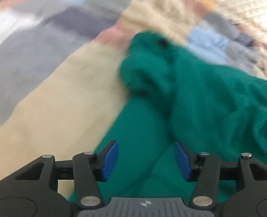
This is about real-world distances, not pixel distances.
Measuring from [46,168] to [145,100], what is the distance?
23.7cm

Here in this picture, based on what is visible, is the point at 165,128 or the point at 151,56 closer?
the point at 165,128

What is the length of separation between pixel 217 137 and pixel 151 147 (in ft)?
0.312

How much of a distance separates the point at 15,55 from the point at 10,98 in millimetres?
120

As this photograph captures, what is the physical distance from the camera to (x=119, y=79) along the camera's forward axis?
1.229 feet

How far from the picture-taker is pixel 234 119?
253 mm

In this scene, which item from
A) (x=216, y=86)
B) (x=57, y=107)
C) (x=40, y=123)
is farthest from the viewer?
(x=216, y=86)

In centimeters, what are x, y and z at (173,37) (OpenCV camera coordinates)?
(12.8, -22.7, 57.4)

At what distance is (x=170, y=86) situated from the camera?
1.004 feet

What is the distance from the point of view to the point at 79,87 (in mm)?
328

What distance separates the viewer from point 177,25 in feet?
2.085

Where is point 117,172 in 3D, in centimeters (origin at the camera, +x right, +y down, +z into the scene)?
(-2.0, 7.8, 22.5)

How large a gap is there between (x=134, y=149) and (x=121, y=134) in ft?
0.089

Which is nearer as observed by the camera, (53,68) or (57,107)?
(57,107)

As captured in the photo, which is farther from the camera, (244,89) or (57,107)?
(244,89)

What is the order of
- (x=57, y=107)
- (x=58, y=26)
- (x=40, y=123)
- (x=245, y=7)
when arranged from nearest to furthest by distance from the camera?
1. (x=40, y=123)
2. (x=57, y=107)
3. (x=58, y=26)
4. (x=245, y=7)

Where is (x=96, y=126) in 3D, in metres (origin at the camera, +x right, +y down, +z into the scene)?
(-0.055, 0.027, 0.281)

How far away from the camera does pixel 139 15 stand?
0.568 metres

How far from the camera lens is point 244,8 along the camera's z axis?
87.9 centimetres

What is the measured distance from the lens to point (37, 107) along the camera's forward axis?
269 millimetres

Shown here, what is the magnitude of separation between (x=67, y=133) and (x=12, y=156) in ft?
0.283

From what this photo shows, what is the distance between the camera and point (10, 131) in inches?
8.84

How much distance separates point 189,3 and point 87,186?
816mm
